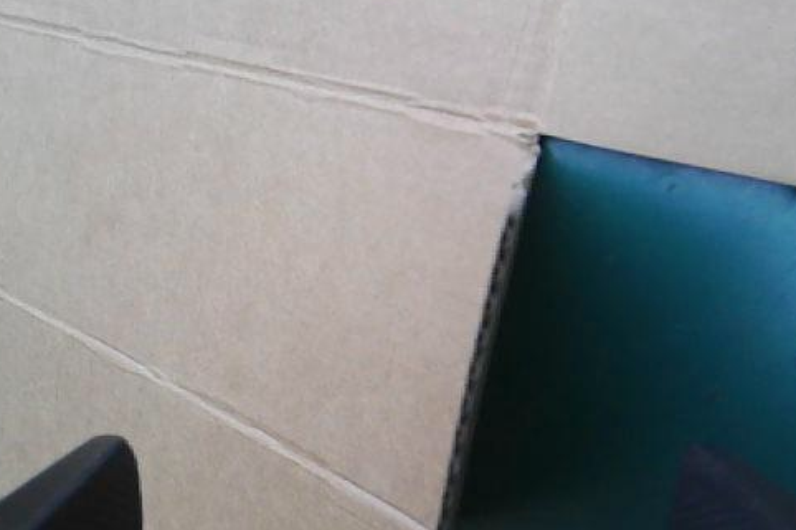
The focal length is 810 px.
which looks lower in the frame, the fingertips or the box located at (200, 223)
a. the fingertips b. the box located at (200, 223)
a. the fingertips
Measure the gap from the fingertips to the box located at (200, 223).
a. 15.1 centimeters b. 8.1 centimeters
a. 15.1 centimeters
